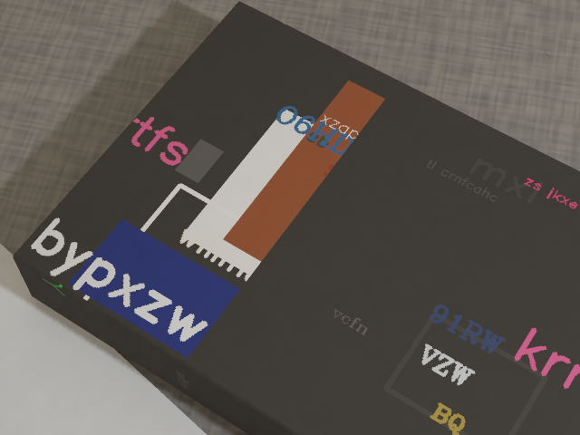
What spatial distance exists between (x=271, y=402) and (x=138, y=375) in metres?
0.066

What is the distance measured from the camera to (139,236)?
0.417 metres

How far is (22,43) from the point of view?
1.671ft

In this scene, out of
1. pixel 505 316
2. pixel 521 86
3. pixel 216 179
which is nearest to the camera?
pixel 505 316

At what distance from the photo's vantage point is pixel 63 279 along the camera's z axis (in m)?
0.409

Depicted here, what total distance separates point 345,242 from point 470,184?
54 millimetres

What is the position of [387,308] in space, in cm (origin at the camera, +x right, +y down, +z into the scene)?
(3.5, 3.2, 40.0)

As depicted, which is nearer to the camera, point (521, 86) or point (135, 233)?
point (135, 233)

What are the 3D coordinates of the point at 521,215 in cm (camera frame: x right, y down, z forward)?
(8.6, -0.1, 41.8)

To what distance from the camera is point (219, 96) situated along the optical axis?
44.9 cm

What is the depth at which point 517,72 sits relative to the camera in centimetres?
49.5

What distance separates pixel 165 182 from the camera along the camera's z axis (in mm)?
429

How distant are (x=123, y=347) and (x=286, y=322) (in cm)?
6.6

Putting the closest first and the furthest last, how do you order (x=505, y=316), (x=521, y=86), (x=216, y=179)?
(x=505, y=316) → (x=216, y=179) → (x=521, y=86)

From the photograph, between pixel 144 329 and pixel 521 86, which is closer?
pixel 144 329

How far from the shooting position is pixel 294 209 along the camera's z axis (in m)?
0.422

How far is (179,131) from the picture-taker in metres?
0.441

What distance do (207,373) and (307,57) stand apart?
0.468ft

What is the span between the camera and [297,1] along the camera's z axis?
0.519 metres

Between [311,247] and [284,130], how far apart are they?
0.054 m

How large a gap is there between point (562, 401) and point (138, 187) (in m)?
0.174

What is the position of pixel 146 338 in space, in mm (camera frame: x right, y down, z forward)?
(-51, 43, 396)

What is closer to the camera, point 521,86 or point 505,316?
point 505,316
